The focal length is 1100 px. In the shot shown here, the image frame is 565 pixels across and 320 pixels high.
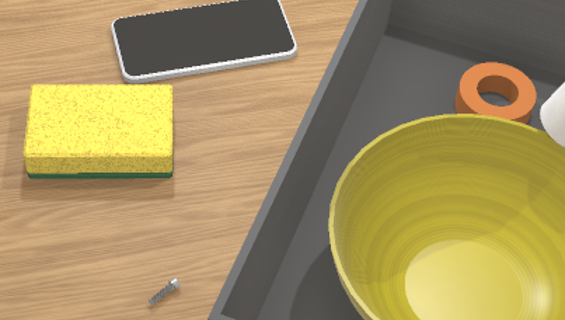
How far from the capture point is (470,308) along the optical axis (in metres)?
0.74

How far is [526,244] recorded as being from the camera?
773mm

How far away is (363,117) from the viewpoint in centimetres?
85.0

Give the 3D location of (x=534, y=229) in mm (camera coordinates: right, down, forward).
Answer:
(176, 49, 772)

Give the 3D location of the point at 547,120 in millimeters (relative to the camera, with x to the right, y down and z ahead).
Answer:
(177, -27, 742)

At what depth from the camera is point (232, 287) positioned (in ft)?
2.01

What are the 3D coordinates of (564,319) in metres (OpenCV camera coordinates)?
(0.186, 0.105, 0.727)

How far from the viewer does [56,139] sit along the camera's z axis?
0.79m

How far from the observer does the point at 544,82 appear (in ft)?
2.90

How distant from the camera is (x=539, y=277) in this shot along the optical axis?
76.0 cm

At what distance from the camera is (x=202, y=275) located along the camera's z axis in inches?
29.78

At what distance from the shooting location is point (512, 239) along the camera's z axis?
2.551 ft
